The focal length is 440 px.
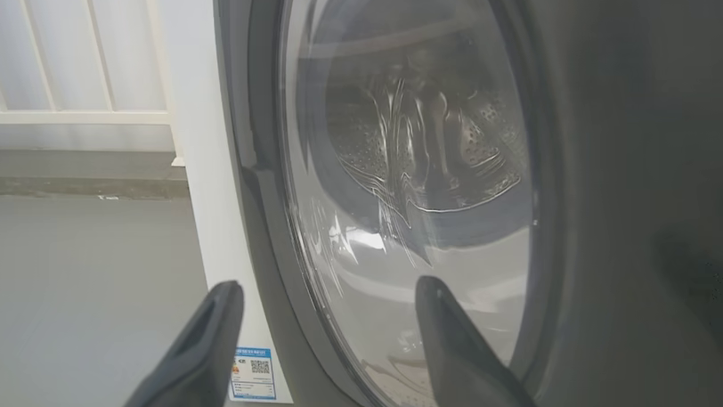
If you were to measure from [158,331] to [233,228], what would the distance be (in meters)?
0.404

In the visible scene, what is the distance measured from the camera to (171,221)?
1126mm

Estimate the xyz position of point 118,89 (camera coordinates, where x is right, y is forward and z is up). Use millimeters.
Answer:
(-646, 1139, 303)

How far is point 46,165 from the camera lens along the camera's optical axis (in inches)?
47.42

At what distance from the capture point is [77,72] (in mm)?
1118

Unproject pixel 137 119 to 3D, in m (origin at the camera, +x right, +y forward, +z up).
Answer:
(-0.605, 1.159, 0.225)

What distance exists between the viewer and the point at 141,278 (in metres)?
0.907

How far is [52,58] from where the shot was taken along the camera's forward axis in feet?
3.599

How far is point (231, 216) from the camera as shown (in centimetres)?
49.1

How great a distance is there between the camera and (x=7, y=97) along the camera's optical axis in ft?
3.727

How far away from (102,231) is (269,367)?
73.1 centimetres

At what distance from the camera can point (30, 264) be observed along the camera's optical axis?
36.74 inches

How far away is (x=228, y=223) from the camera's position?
1.625 feet

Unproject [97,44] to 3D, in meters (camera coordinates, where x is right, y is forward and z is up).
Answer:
(-0.671, 1.083, 0.406)
